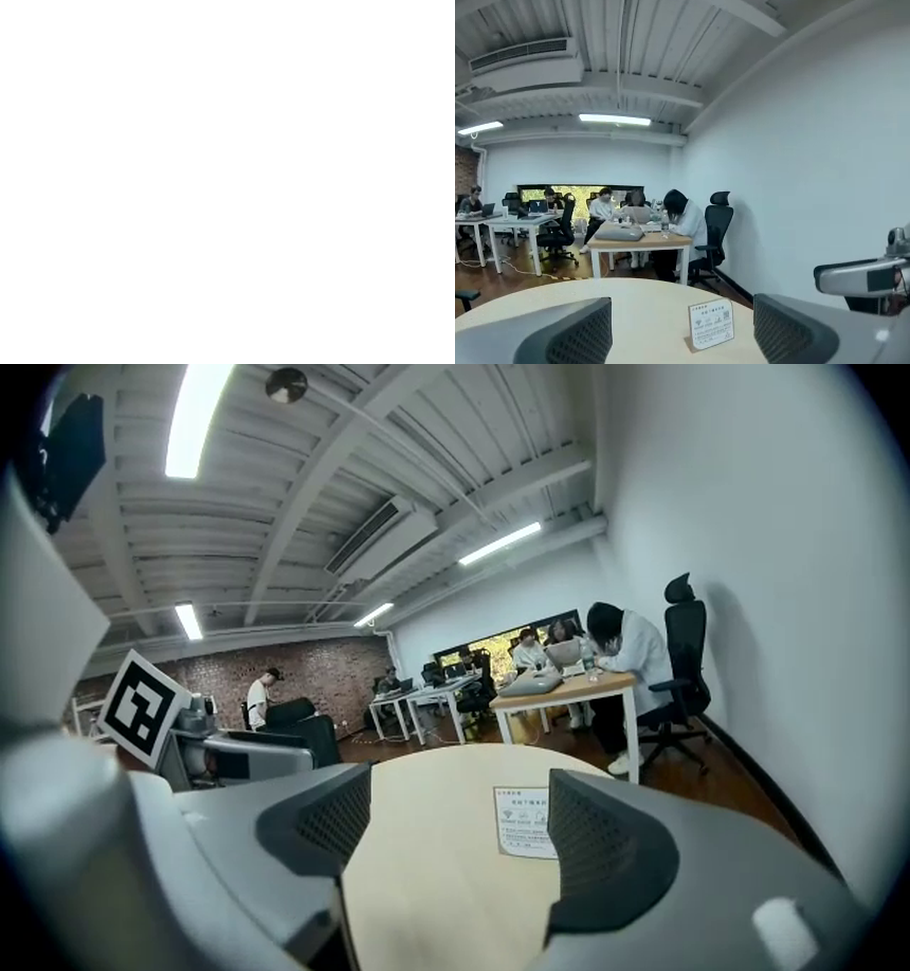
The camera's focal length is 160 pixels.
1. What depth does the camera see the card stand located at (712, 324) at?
26 cm
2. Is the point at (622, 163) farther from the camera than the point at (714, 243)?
yep
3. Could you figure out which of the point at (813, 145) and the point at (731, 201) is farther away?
the point at (731, 201)
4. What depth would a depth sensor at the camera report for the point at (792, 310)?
5 cm
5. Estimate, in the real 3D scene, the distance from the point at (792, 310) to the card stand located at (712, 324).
33 cm
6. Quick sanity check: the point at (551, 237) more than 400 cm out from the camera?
nope
